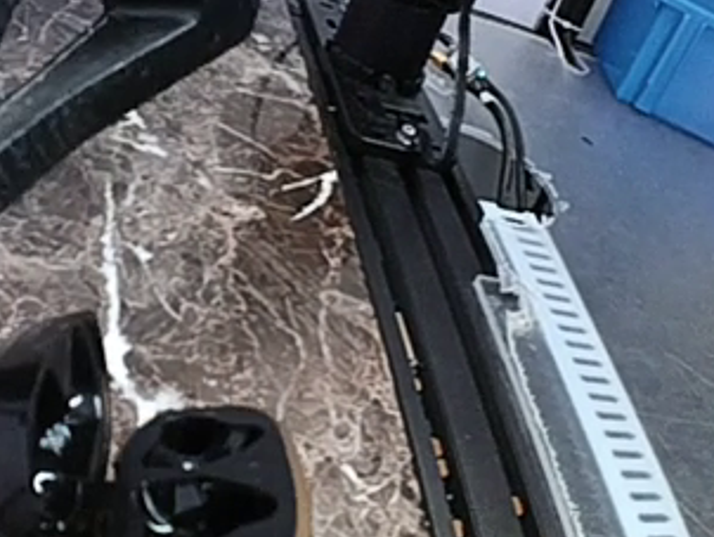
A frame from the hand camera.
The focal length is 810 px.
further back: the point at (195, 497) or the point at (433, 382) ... the point at (433, 382)
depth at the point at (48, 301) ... 28 centimeters
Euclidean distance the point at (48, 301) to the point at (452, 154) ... 27 centimeters
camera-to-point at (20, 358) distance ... 8 centimeters
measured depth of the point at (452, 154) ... 48 centimeters
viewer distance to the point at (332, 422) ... 29 centimeters
